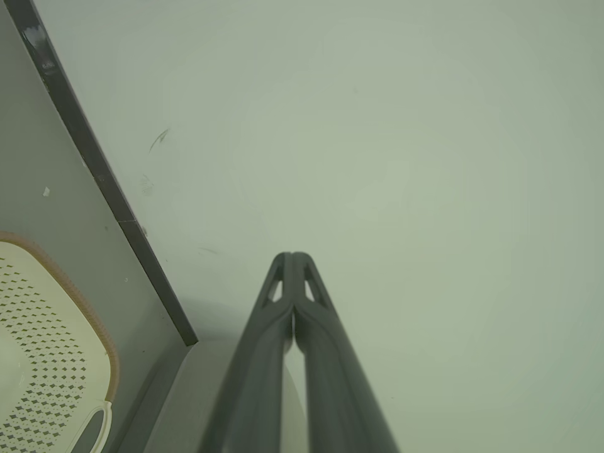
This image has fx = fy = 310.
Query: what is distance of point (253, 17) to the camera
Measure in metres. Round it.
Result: 0.43 m
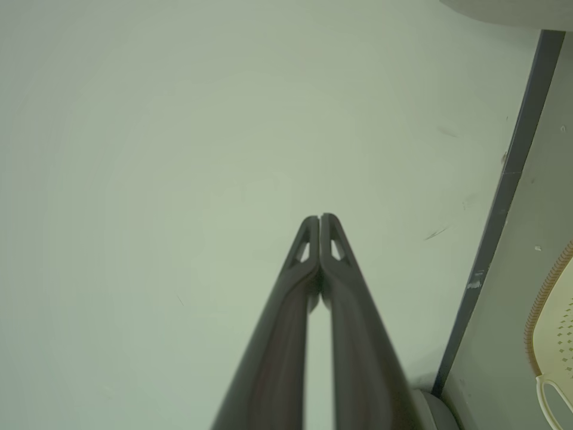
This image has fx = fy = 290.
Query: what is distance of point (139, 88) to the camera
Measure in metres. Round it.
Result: 0.46 m
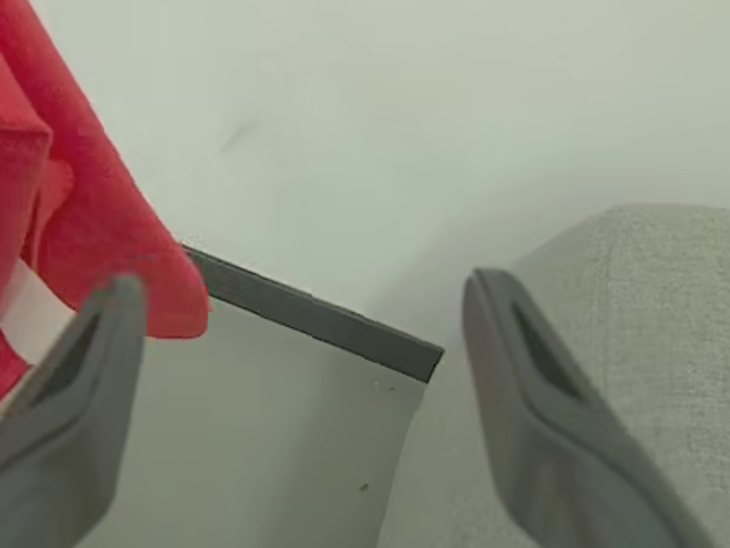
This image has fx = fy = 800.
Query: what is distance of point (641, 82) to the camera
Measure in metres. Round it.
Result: 0.49 m
